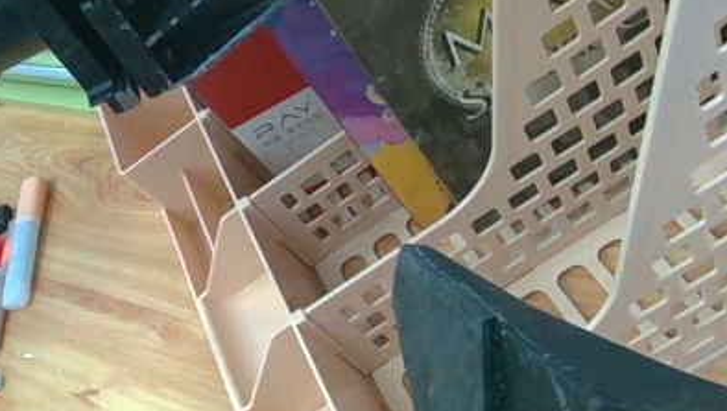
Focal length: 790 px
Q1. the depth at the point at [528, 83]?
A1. It's roughly 34 centimeters from the lens.

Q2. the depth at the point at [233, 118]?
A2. It's roughly 44 centimeters from the lens.

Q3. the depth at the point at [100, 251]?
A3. It's roughly 59 centimeters from the lens.

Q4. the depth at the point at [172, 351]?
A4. It's roughly 52 centimeters from the lens.

